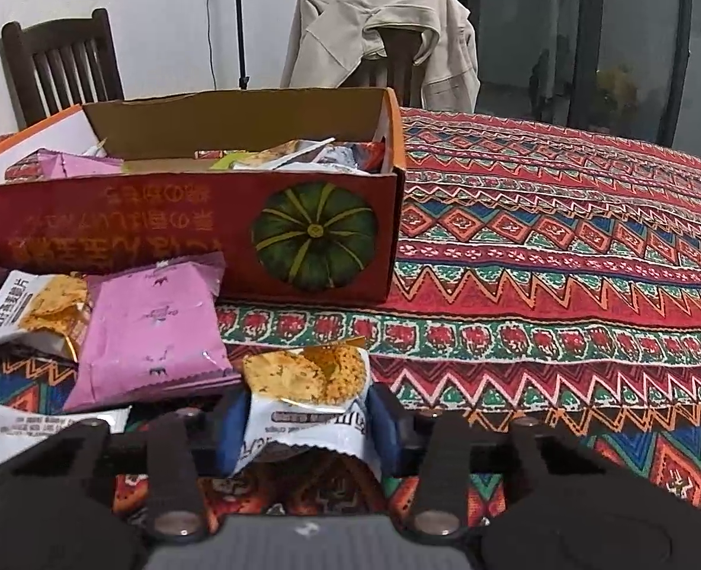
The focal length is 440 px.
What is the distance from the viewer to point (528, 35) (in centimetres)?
191.9

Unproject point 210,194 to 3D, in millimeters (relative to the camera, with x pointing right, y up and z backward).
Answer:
(-63, 42, -192)

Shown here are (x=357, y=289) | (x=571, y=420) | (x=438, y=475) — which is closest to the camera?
(x=438, y=475)

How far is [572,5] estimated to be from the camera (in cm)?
170.4

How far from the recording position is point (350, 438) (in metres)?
0.116

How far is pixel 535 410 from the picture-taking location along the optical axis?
0.168 m

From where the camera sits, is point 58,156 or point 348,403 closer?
point 348,403

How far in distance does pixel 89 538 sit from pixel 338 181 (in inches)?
6.48

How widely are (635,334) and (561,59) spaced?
224.0cm

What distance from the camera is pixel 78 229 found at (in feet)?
0.679

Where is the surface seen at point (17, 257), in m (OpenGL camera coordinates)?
(-0.209, 0.018, -0.220)

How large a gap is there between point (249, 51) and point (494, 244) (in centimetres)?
166.6

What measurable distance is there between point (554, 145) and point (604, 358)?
403 millimetres

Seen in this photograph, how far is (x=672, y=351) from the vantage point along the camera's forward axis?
0.196 m

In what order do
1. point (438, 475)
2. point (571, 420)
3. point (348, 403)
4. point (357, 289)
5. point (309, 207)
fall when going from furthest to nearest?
1. point (357, 289)
2. point (309, 207)
3. point (571, 420)
4. point (348, 403)
5. point (438, 475)

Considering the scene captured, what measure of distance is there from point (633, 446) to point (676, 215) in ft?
1.042

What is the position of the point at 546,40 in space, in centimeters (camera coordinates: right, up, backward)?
(106.3, 127.8, -189.9)

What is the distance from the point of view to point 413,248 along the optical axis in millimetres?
273

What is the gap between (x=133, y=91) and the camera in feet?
3.738

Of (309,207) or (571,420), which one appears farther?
(309,207)

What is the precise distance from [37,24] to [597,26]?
6.956 ft

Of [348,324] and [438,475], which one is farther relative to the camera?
[348,324]

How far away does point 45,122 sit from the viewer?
0.327 metres
